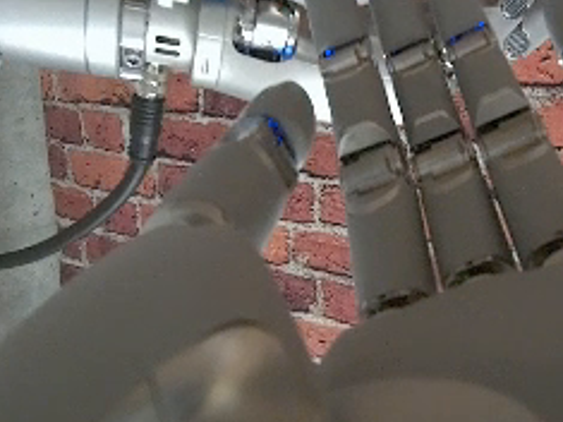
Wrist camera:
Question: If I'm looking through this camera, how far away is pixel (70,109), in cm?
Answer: approx. 101.4 centimetres

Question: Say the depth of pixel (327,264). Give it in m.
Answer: approx. 0.811 metres

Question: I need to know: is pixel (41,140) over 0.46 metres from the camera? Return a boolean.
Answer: true

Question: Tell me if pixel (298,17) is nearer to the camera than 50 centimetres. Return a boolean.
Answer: true

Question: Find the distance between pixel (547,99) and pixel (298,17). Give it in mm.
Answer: approx. 494 millimetres

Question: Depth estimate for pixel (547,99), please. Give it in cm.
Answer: approx. 58.0 centimetres

